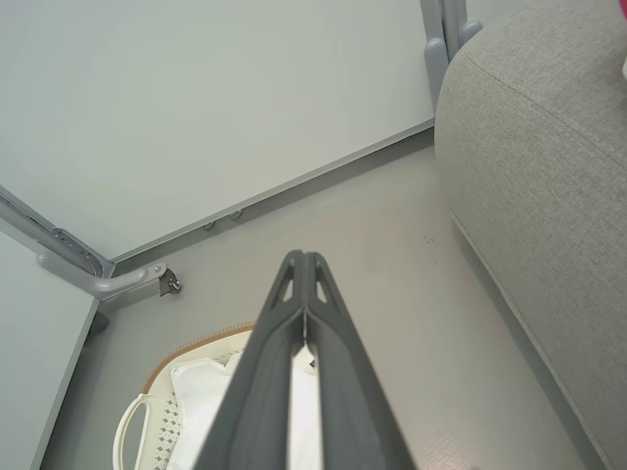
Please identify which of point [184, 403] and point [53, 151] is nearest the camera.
Point [184, 403]
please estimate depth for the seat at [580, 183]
About 0.221 meters
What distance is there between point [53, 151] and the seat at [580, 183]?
About 0.848 meters
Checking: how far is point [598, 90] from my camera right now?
About 0.225 meters
